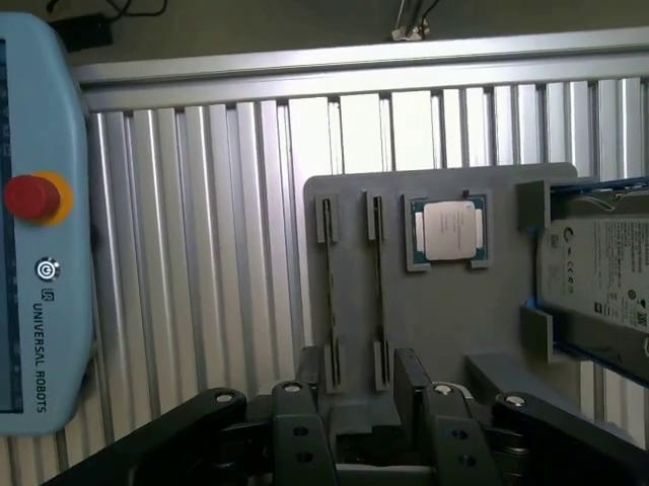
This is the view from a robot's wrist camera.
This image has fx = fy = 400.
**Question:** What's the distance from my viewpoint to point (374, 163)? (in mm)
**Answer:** 309 mm.

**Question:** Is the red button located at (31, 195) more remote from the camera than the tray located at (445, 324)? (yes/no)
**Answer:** No.

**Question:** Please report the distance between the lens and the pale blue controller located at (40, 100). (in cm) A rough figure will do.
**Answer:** 27 cm.

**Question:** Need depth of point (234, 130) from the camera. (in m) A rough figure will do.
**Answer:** 0.31 m.

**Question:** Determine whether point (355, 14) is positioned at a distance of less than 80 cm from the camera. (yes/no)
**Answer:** No.

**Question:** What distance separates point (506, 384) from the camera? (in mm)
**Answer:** 249 mm.

